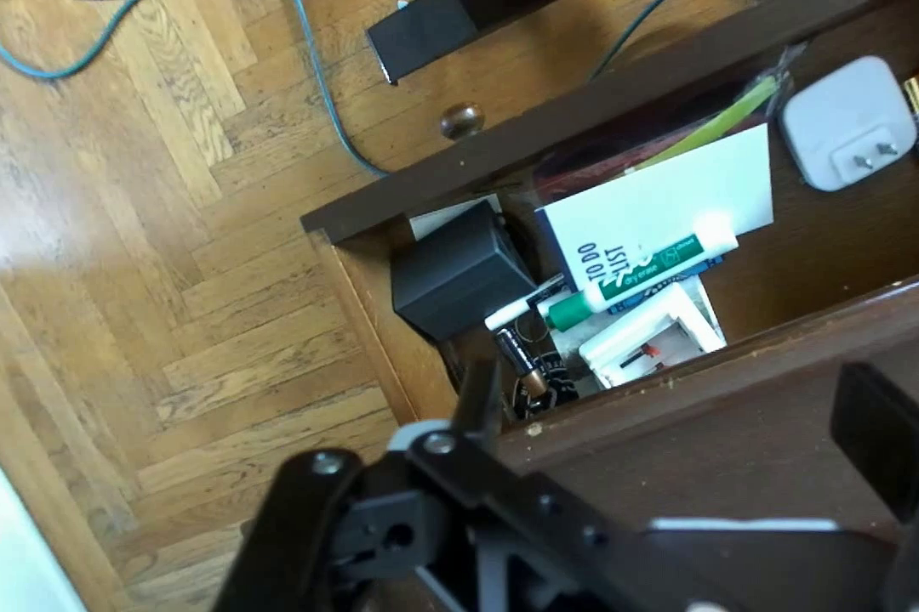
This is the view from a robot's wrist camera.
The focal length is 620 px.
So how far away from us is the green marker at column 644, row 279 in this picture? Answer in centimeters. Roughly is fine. 36 centimeters
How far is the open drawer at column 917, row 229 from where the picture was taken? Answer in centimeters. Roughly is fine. 36 centimeters
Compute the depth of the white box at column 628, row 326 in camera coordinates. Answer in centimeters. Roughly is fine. 36 centimeters
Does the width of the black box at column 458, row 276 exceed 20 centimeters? No
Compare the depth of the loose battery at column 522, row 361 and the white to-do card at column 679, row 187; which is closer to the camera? The white to-do card
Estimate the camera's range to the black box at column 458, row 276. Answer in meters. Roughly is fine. 0.36 meters
